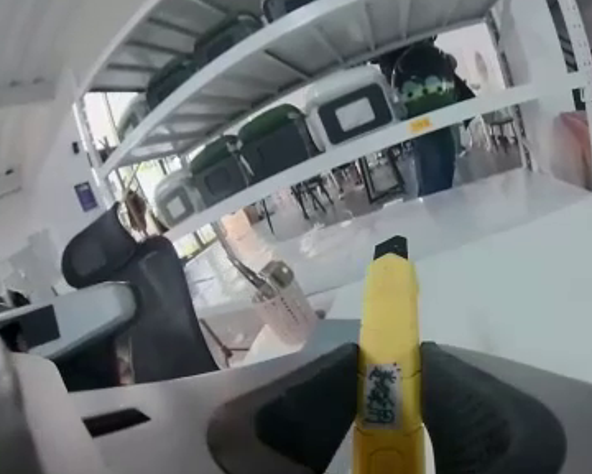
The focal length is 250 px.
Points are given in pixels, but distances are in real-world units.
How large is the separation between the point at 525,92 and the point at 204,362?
124.3 centimetres

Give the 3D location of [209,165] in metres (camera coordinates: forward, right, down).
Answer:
(1.148, -0.400, -0.313)

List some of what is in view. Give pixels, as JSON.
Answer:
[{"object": "yellow utility knife", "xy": [387, 359]}]

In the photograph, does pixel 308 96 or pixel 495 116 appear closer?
pixel 308 96

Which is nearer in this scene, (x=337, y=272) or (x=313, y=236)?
(x=337, y=272)

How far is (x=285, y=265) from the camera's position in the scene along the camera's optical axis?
463mm

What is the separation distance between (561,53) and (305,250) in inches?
66.33

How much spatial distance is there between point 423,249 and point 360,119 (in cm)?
52.8

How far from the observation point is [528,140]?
879 millimetres

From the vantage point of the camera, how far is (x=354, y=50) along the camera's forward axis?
39.29 inches

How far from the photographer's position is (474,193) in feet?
3.357

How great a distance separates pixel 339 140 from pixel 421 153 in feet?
2.267

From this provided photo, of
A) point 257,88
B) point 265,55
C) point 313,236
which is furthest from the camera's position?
point 313,236

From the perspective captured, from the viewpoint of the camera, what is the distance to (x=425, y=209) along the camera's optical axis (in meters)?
1.120

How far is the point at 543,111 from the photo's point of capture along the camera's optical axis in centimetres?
71.3

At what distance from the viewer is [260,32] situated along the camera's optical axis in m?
0.667

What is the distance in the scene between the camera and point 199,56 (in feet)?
2.957

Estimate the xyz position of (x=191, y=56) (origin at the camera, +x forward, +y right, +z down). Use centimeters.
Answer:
(94.7, -49.4, -73.3)
